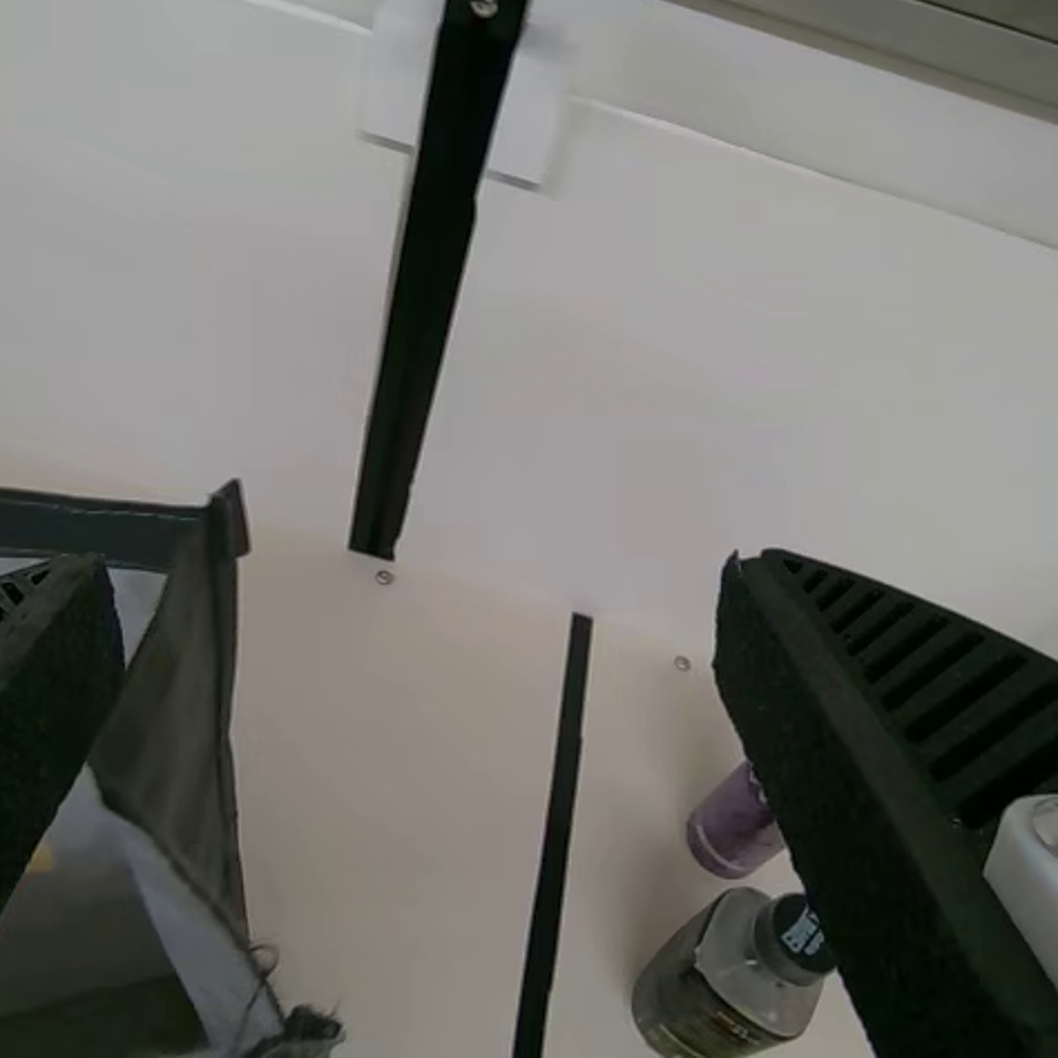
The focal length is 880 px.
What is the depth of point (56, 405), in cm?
66.4
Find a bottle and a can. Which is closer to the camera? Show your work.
Bottle: at (728, 987), depth ≈ 44.7 cm
Can: at (737, 822), depth ≈ 57.0 cm
Compare the depths: 44.7 < 57.0
Answer: bottle
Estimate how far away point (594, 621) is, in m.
0.736
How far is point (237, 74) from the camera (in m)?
0.461
